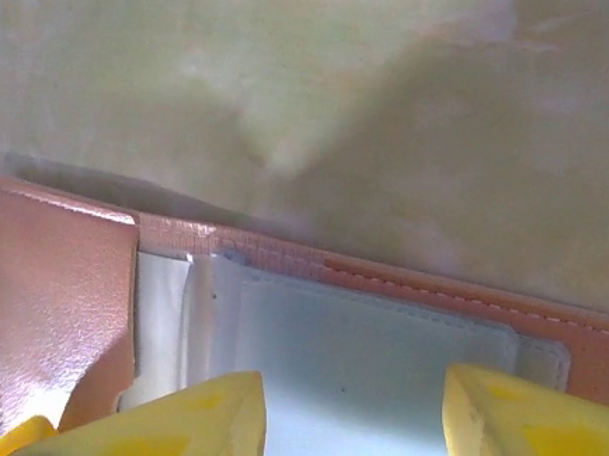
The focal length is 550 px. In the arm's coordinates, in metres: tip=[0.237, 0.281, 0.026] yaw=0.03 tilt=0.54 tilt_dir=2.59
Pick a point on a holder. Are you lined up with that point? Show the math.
Holder: pixel (313, 333)
Going straight down, the gripper lands at: (381, 362)
Error right in the picture ≈ -0.014 m
Error up in the picture ≈ 0.003 m
Picture right, in the arm's axes = (cos(yaw), sin(yaw)) = (cos(0.03), sin(0.03)) = (1.000, 0.030)
Picture up, in the arm's axes = (-sin(yaw), cos(yaw)) = (-0.030, 1.000)
Move = error right × picture right + error up × picture up = -0.014 × (1.000, 0.030) + 0.003 × (-0.030, 1.000) = (-0.014, 0.003) m
New position = tip + move = (0.237, 0.281) + (-0.014, 0.003) = (0.223, 0.284) m
Distance to move = √((-0.014)² + 0.003²) = 0.014 m
Lined up (within 0.02 m)? 0.014 < 0.02, so yes
